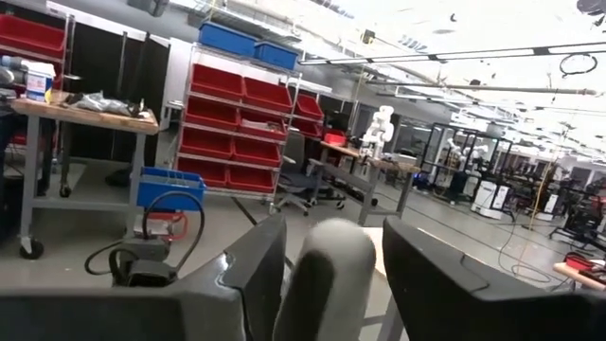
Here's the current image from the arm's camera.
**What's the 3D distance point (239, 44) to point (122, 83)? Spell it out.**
One hundred fifty centimetres.

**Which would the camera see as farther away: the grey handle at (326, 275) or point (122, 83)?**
Point (122, 83).

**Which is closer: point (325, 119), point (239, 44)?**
Point (239, 44).

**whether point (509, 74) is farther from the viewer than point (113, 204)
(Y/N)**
Y.

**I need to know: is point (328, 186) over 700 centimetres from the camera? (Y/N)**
N.

